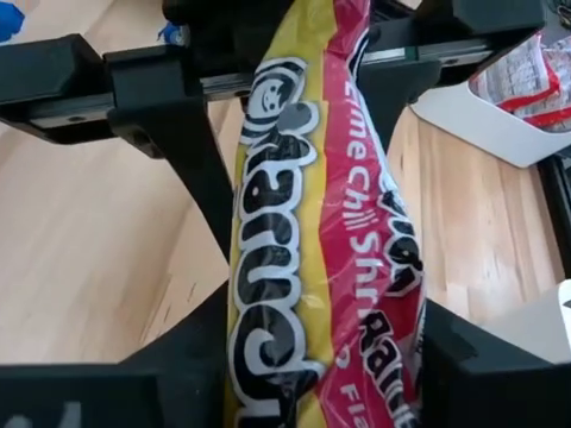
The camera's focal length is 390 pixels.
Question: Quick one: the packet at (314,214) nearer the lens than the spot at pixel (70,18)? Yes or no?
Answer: Yes.

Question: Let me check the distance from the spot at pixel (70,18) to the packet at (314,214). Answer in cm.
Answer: Roughly 37.8 cm in a straight line.

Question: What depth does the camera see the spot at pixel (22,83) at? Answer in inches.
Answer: That's 4.4 in.

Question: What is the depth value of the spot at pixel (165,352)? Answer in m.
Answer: 0.060 m.

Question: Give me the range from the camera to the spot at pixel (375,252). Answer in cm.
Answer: Looks like 6.6 cm.

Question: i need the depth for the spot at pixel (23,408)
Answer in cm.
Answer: It's about 3.4 cm away.

